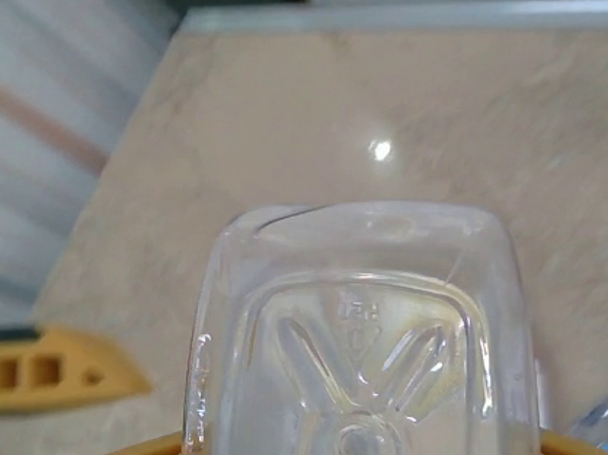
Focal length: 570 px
Taking the surface at x=594, y=387 as the reference, the surface at x=553, y=130 is farther away by eleven centimetres.
Looking through the camera, the surface at x=35, y=307 is about eighty-one centimetres away.
The distance between the lens and the surface at x=581, y=279 is forty-six centimetres.
Out of the surface at x=77, y=201 and the surface at x=118, y=365, closest to the camera is the surface at x=118, y=365.
